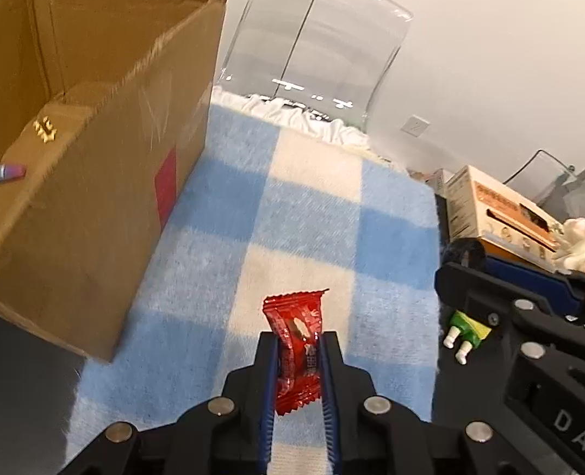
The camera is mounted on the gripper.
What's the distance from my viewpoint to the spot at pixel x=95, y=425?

Estimated at 9.2 inches.

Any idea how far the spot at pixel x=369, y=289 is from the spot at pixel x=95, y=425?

approx 13.2 inches

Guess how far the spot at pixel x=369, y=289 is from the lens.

It's roughly 15.3 inches from the lens.

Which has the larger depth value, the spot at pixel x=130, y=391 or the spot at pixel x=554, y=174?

The spot at pixel x=554, y=174, by depth.

